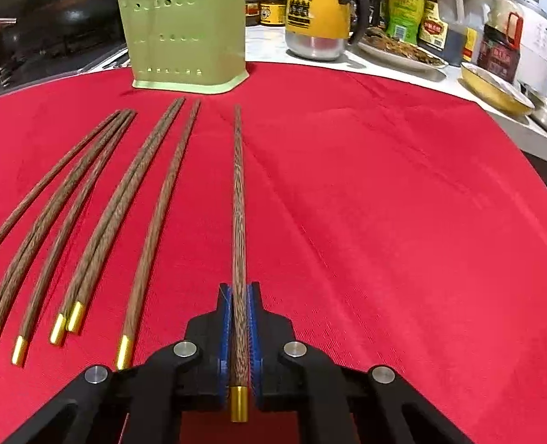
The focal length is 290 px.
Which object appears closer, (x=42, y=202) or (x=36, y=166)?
(x=42, y=202)

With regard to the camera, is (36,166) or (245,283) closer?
(245,283)

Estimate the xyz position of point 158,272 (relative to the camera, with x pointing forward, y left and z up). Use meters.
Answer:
(0.137, 0.059, -0.026)

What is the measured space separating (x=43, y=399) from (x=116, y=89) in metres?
0.349

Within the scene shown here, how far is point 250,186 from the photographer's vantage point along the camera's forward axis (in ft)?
0.604

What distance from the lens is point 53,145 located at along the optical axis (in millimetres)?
215

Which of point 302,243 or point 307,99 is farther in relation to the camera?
point 307,99

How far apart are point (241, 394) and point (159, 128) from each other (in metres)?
0.215

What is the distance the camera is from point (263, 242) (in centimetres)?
15.5

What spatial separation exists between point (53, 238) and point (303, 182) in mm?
171

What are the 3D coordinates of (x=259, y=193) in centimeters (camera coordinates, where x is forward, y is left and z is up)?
(18.0, 0.9, 1.8)

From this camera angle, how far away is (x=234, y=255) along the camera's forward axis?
0.145m

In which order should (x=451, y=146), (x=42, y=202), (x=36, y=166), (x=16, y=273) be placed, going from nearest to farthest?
(x=16, y=273), (x=42, y=202), (x=36, y=166), (x=451, y=146)

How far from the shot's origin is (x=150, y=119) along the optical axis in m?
0.243

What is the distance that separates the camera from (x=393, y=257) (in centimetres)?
15.4

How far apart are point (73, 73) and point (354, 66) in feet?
1.609

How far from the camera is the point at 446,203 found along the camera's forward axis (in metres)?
0.188

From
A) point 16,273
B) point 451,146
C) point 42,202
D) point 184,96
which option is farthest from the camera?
point 184,96

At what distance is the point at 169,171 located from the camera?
187 millimetres

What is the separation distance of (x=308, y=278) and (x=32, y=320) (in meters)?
0.150

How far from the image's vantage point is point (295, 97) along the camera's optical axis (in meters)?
0.280

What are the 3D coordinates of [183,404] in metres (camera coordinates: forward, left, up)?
(0.059, 0.021, -0.046)

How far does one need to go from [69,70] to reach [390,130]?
1.769 ft
